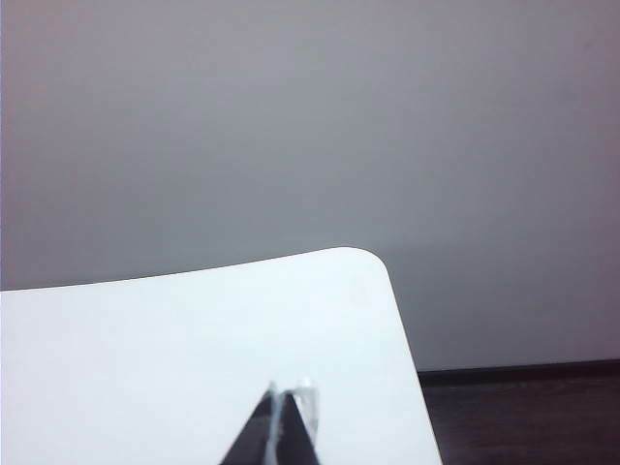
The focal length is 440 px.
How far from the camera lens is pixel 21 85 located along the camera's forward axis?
715 mm

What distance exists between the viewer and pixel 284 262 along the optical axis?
491mm

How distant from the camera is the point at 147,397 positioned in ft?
1.166

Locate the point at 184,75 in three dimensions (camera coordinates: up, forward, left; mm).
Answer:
(251, 711, 210)

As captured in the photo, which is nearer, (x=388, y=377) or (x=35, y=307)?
(x=388, y=377)

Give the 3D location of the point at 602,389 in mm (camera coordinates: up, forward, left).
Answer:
(-395, 1098, -713)

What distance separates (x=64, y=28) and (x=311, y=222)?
51.0cm

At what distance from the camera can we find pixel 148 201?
2.727 feet

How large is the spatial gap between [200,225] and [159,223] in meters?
0.078

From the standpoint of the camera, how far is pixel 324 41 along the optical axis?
0.688 meters

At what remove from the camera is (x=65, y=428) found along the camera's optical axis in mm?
337

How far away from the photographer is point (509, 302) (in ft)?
3.184

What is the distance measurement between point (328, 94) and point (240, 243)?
13.47 inches

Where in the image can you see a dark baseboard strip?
(523, 372)

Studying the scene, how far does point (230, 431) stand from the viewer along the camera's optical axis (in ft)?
1.063

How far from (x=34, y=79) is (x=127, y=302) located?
482mm

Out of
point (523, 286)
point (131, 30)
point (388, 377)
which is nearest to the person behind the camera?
point (388, 377)

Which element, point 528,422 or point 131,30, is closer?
point 131,30
